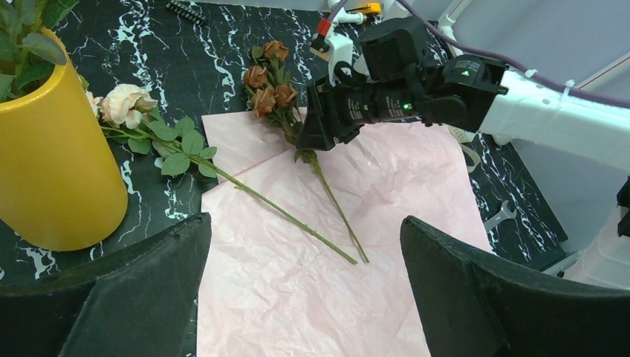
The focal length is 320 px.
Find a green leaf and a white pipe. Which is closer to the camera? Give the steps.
Green leaf: pixel (176, 165), depth ≈ 46.0 cm
White pipe: pixel (600, 78), depth ≈ 64.1 cm
Compare the depths: 46.0 < 64.1
Answer: green leaf
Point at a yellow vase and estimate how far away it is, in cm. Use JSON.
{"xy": [62, 185], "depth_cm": 26.7}
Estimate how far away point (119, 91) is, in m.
0.441
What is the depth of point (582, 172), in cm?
72.7
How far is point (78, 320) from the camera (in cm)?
6.4
